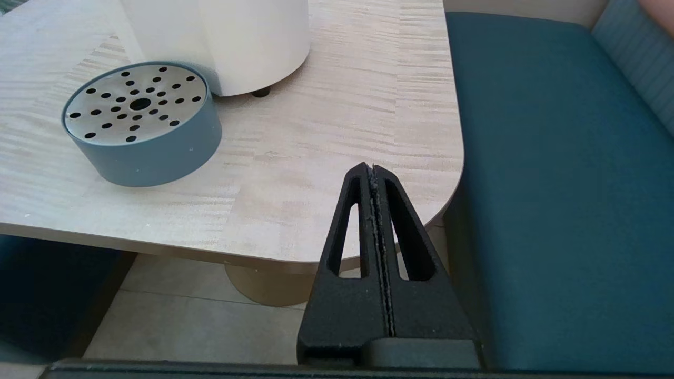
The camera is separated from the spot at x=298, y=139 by 34.6 cm.
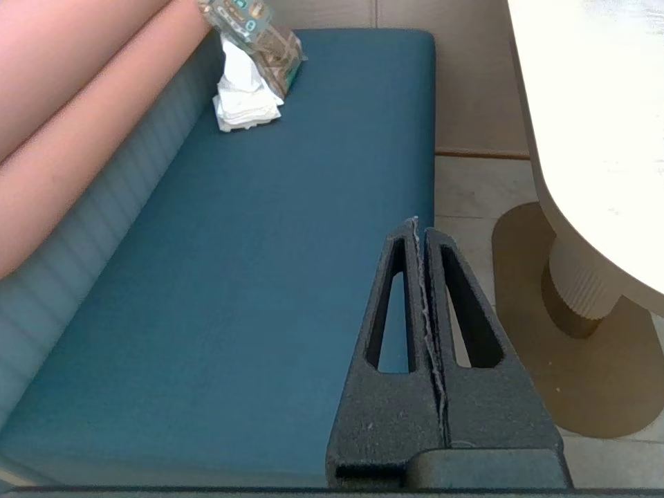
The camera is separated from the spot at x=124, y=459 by 55.8 cm.
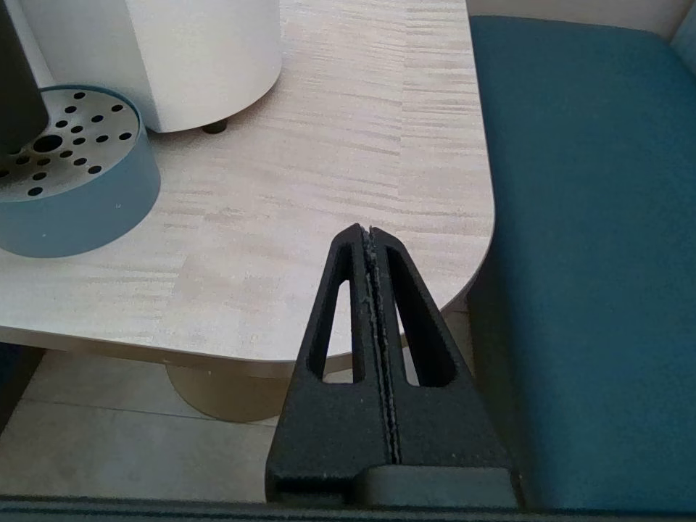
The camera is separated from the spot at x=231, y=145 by 37.3 cm.
